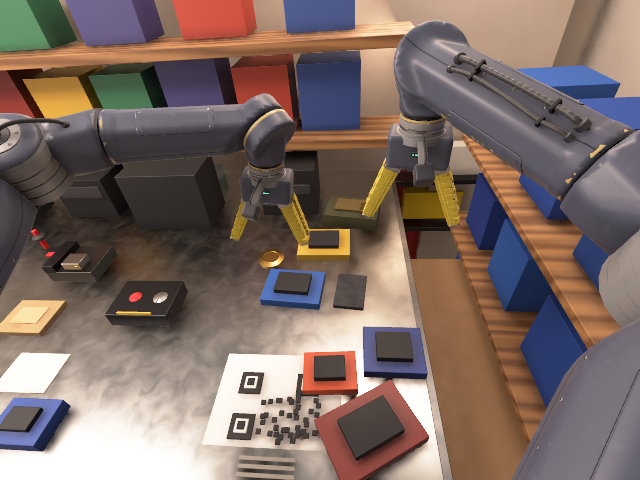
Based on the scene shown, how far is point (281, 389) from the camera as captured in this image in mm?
816

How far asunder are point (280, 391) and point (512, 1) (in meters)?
1.523

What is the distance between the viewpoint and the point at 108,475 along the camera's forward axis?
70.4 cm

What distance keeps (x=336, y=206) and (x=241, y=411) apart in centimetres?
76.3

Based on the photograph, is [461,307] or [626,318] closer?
[626,318]

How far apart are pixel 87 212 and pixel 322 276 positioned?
3.590 ft

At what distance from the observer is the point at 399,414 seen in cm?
73.2

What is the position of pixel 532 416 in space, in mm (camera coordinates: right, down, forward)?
(509, 423, 809)

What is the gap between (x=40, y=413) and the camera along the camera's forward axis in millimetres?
774

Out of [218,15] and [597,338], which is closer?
[597,338]

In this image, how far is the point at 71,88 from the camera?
125.3cm

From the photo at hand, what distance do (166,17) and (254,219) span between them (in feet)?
4.125

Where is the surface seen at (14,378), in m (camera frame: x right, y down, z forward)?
(-0.800, 0.363, 0.884)

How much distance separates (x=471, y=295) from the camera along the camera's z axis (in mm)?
1226

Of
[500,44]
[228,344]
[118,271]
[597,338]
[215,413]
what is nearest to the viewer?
[597,338]

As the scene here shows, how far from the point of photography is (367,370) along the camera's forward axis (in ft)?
2.669

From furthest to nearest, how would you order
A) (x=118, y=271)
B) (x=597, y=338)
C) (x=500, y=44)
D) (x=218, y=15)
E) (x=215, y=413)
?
(x=500, y=44), (x=118, y=271), (x=218, y=15), (x=215, y=413), (x=597, y=338)

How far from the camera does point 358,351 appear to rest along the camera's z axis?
0.885 m

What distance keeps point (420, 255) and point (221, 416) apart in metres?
1.469

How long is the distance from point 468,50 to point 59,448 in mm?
1074

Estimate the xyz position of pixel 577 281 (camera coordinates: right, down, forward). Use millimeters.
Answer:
(510, 82, 669)

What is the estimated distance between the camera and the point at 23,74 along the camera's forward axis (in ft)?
4.238
